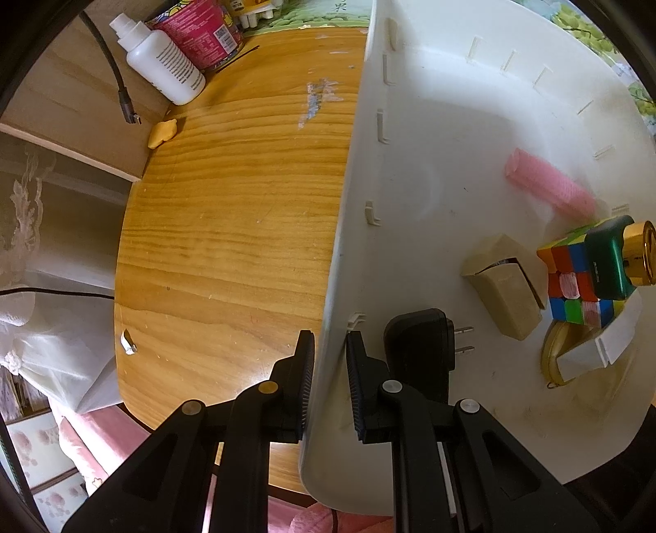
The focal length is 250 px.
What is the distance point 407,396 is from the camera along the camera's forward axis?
0.071 meters

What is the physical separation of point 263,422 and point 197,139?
22.0 cm

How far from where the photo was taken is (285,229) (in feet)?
0.530

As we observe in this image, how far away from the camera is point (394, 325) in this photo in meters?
0.128

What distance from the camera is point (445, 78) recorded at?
143 mm

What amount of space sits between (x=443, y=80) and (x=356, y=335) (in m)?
0.205

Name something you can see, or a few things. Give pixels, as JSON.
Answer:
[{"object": "bin", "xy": [353, 230]}]

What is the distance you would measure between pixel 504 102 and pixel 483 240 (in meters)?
0.132

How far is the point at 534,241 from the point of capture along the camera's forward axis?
132 millimetres

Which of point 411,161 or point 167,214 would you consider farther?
point 167,214

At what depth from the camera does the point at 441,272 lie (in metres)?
0.142

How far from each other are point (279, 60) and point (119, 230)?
227 millimetres

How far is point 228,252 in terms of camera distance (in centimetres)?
16.8

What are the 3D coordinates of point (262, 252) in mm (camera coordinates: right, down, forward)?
(-44, -14, 164)

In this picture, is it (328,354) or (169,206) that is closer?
(328,354)

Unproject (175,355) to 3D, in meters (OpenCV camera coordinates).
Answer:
(-0.127, 0.068, 0.174)

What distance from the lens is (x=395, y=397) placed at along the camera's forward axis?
0.231 ft

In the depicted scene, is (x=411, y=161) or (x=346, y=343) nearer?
(x=346, y=343)
